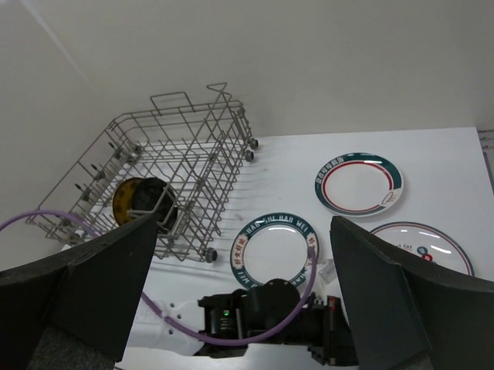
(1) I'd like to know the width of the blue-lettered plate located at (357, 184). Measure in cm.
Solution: 19.6 cm
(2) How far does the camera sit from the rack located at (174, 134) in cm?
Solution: 103.9 cm
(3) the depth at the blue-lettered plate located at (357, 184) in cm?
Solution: 72.5 cm
